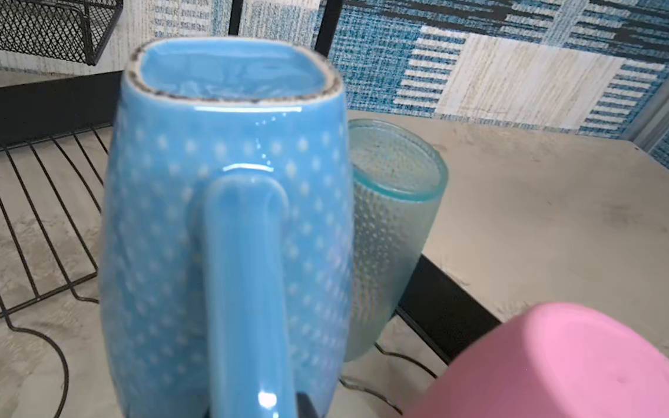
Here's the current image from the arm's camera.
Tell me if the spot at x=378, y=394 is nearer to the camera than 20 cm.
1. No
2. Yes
1
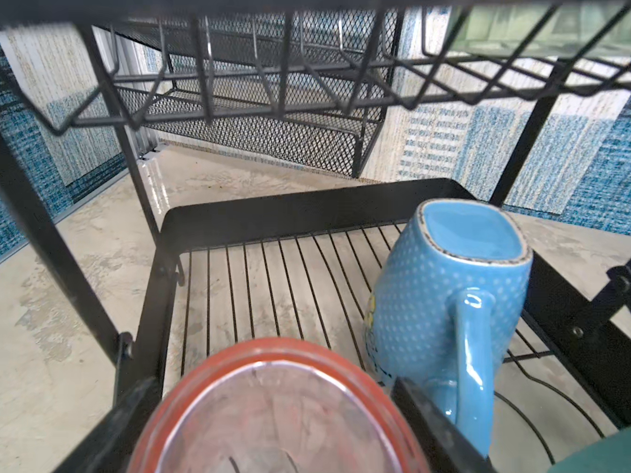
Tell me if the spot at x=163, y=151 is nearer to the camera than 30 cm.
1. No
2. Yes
1
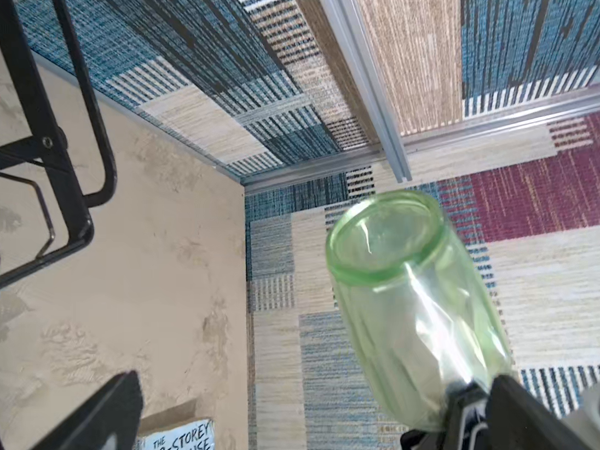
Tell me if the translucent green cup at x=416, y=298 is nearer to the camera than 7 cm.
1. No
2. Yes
1
